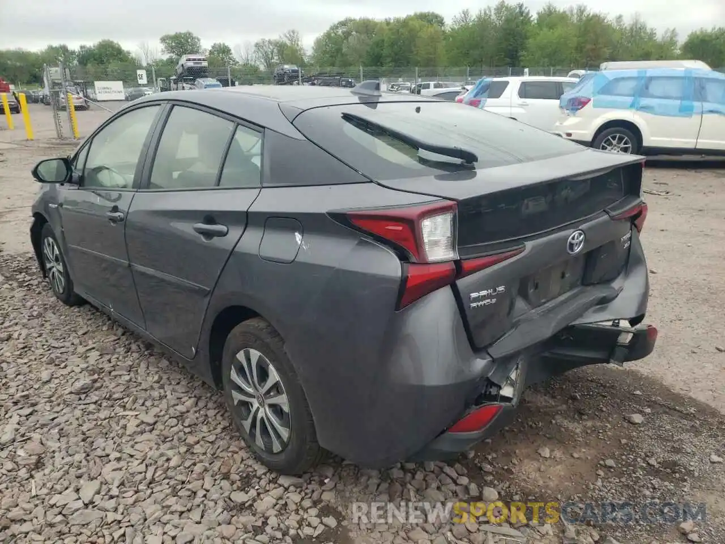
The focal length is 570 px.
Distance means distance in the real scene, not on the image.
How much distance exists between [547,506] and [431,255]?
1268mm

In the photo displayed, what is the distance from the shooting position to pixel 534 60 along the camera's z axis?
59.1 m

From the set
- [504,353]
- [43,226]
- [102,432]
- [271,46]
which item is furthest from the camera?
[271,46]

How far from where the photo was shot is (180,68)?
31.6m

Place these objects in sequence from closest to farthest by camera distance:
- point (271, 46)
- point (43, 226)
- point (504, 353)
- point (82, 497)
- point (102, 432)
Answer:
point (504, 353) → point (82, 497) → point (102, 432) → point (43, 226) → point (271, 46)

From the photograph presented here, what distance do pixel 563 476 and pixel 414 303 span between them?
1.27 m

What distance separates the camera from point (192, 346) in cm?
287

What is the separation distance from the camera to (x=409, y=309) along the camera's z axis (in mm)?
1919

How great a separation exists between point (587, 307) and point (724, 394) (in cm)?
133

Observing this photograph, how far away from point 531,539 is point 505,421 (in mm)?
503

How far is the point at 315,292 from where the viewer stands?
2.09 metres

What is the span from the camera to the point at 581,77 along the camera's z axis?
11625 mm

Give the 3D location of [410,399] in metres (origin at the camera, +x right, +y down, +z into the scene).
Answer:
(0.17, 0.44, 1.97)

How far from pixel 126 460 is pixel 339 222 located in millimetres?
1655

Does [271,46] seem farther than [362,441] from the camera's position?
Yes

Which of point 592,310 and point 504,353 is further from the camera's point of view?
point 592,310

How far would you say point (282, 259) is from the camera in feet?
7.24

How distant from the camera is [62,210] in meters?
3.98

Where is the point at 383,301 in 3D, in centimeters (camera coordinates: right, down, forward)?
(7, 10, 193)

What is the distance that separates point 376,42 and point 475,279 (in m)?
79.2

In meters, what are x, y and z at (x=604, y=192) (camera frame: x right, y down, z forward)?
(1.09, -0.36, 2.57)

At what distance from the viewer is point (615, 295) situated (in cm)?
268
